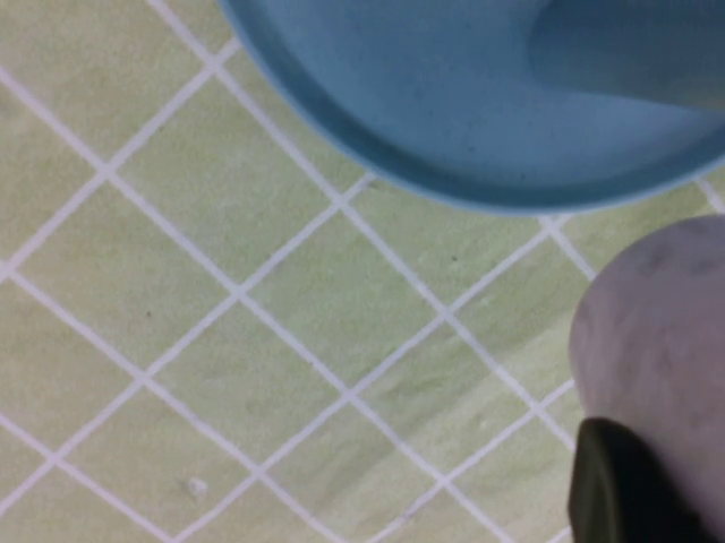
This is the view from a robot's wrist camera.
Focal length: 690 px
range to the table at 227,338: 204 mm
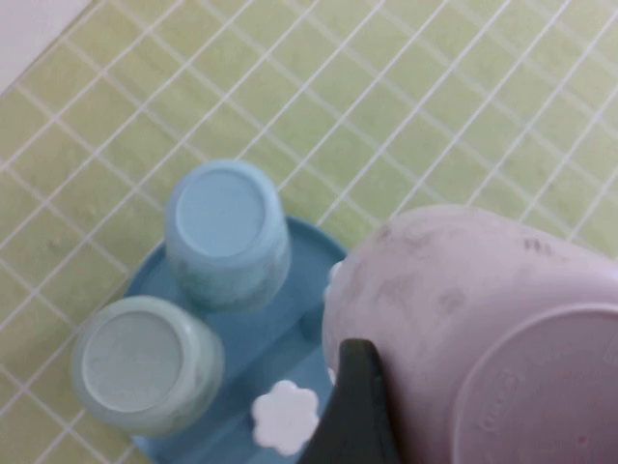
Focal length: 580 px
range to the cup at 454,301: 99 mm
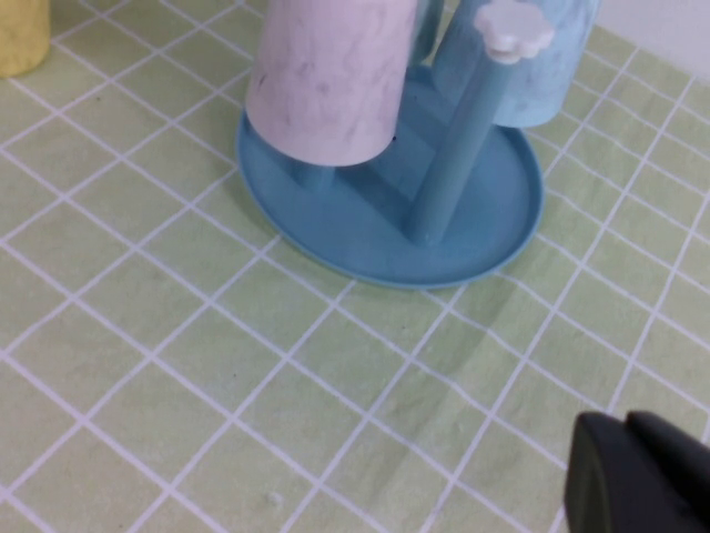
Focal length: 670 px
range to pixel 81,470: 279 mm
